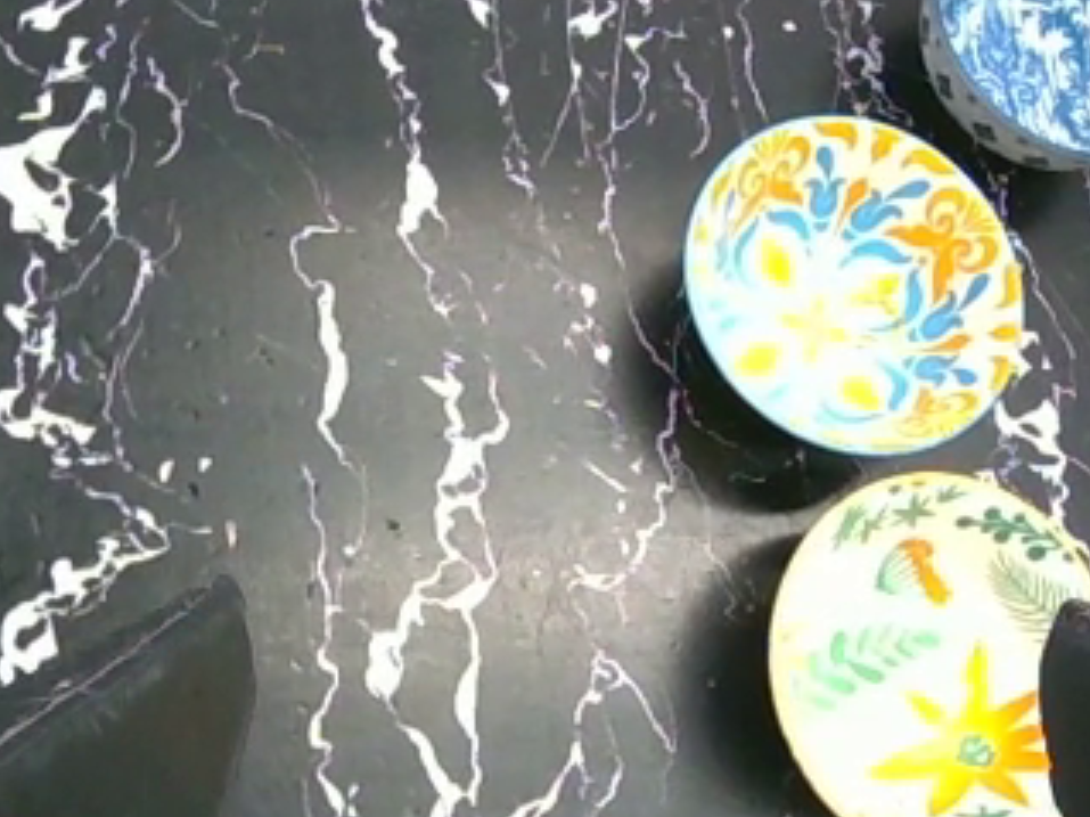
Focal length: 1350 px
Looking at the orange-floral bowl at 852,268, how wide is it?
Answer: ~121 millimetres
What's the camera's distance to the blue bowl at 1064,11?
Answer: ~546 millimetres
Report the depth value at the orange-floral bowl at 852,268.
Answer: ~495 millimetres
